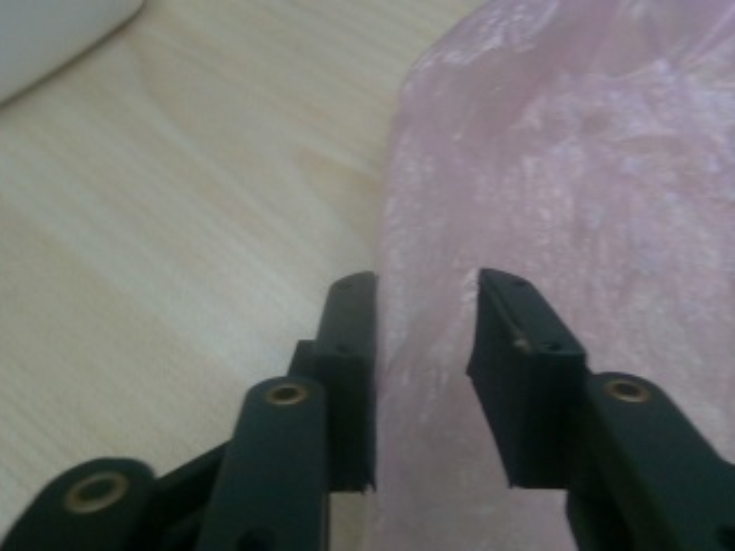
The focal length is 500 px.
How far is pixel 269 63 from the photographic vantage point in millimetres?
181

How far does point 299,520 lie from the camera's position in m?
0.050

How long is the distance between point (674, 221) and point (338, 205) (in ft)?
0.350

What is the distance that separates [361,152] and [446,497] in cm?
10.9

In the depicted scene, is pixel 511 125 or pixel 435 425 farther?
pixel 511 125

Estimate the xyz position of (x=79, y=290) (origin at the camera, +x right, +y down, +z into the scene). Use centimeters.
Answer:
(-7.7, 0.4, 13.4)

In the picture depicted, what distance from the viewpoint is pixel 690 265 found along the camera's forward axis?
14.4cm

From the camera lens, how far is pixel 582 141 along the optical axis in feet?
0.564

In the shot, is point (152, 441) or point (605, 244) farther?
point (605, 244)

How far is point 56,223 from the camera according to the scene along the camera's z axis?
143 millimetres

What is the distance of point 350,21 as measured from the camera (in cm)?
19.7

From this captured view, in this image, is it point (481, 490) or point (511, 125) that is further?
point (511, 125)

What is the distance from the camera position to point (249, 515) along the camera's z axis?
0.166 feet

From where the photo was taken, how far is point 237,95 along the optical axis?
0.173m

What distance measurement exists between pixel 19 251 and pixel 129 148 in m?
0.044

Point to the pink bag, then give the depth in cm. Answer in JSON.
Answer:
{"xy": [630, 184], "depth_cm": 16.3}

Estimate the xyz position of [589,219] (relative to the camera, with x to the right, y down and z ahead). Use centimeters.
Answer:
(7.0, -1.8, 15.5)

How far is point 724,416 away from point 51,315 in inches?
6.60
